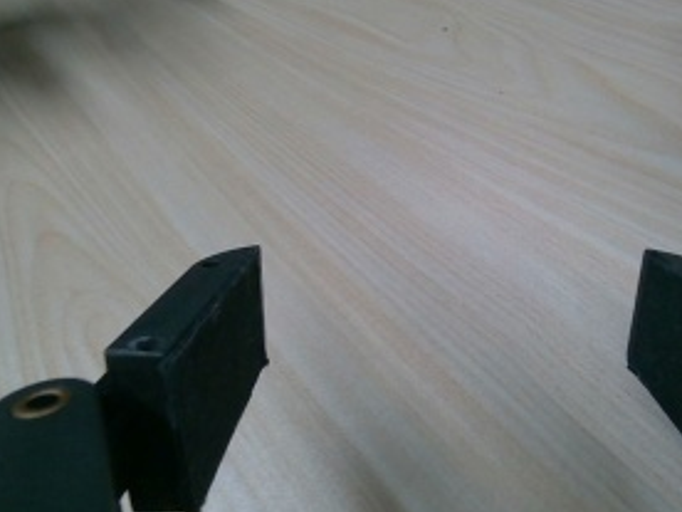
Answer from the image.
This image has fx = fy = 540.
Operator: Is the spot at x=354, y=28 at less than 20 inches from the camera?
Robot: Yes.
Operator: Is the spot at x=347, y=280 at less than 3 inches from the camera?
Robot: No.
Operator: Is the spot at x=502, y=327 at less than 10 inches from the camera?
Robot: Yes.
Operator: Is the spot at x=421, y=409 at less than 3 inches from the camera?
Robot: No.
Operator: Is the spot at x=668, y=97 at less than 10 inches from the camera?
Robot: Yes.
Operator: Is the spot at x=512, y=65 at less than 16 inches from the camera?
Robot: Yes.
